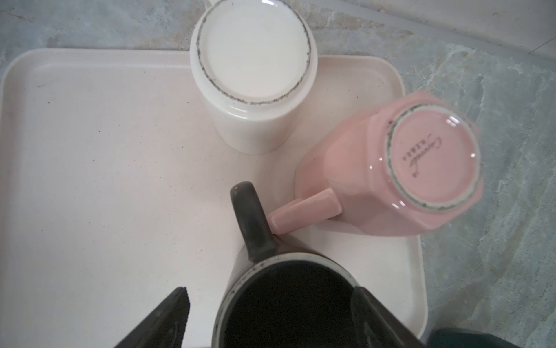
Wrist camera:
| depth order point column 447, row 69 vs point column 45, row 333 - farther | point column 447, row 69 |
